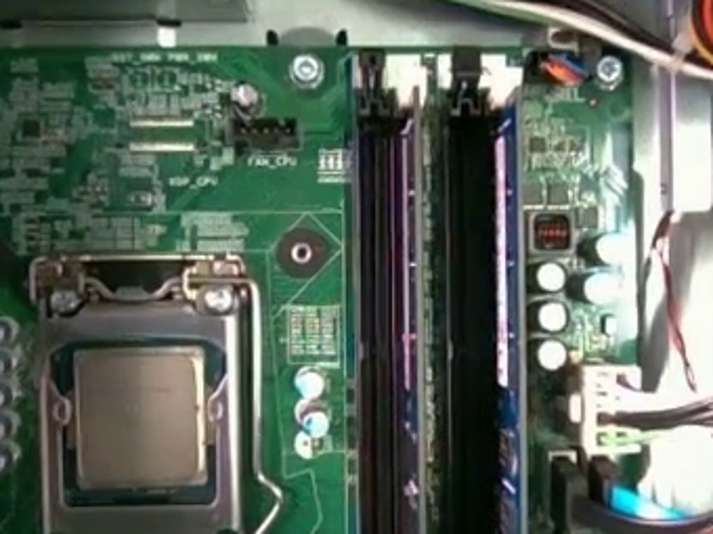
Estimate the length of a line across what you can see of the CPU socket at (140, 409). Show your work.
True size ≈ 5.0 cm
Edges: (40, 409), (258, 409)
Apparent size = 258 - 40 = 218 px
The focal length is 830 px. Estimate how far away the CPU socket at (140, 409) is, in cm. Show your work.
Distance from the camera = focal length * true size / apparent size = 830 * 5.0 / 218 = 19.0 cm
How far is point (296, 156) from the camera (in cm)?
19.9
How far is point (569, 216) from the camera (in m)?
0.195
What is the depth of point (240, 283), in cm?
19.7
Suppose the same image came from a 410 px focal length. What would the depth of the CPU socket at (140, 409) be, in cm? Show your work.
Distance from the camera = focal length * true size / apparent size = 410 * 5.0 / 218 = 9.4 cm
